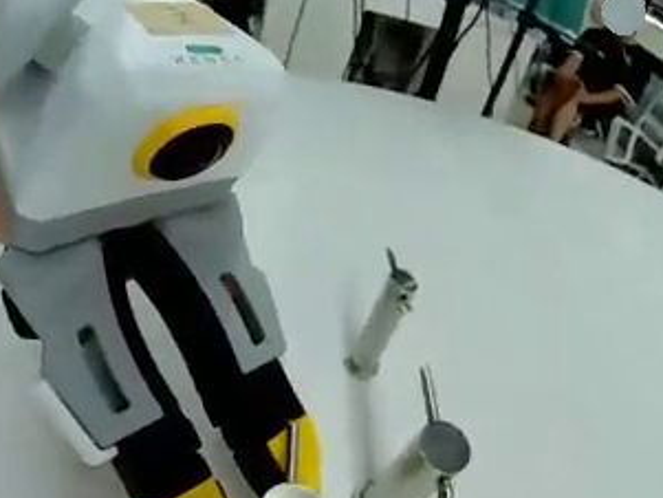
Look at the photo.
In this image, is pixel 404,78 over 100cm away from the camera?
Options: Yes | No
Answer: Yes
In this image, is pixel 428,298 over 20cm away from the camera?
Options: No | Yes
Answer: Yes
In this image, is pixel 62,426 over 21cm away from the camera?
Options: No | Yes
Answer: No
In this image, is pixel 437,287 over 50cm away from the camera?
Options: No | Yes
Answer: No
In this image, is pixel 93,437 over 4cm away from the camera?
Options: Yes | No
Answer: Yes
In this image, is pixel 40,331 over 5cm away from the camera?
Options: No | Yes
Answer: Yes
